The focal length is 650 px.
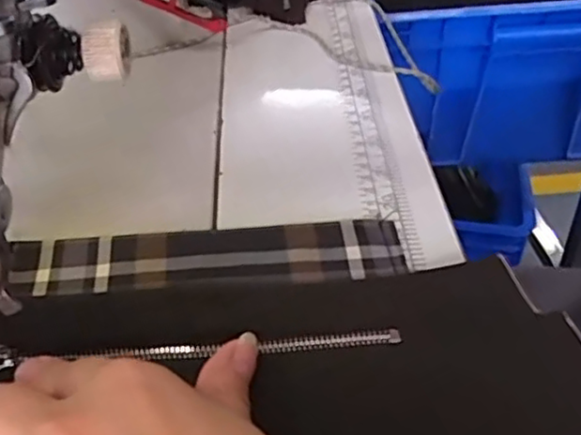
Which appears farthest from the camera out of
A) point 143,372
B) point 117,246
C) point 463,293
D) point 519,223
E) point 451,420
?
point 519,223

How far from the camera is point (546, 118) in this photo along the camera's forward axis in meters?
0.723

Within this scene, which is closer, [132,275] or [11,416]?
[11,416]

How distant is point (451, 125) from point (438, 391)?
50.5cm

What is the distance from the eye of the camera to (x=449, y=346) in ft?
0.852

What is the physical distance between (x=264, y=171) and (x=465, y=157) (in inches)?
17.92

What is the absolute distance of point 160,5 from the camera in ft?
1.392

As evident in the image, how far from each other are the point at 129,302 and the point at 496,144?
568mm

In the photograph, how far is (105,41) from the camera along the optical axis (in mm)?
190

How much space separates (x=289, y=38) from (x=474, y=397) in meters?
0.292

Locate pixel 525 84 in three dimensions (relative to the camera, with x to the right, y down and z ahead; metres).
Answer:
(0.240, -0.138, 0.686)

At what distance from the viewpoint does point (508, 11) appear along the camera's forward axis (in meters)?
0.629

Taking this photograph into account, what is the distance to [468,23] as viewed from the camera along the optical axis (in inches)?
24.97

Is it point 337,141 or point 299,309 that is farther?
point 337,141

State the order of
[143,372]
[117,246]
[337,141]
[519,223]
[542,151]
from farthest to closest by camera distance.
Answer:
[519,223] > [542,151] > [337,141] > [117,246] > [143,372]

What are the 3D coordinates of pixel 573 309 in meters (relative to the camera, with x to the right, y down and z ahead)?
(0.200, 0.064, 0.495)

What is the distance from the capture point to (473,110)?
2.305ft

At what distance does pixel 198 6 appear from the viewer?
0.430 m

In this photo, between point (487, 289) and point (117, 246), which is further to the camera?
point (117, 246)

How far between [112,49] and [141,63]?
264mm

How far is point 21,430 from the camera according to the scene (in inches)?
6.86

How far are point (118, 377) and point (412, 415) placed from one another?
117 mm

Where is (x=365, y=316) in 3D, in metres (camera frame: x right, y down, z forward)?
(0.029, 0.039, 0.269)
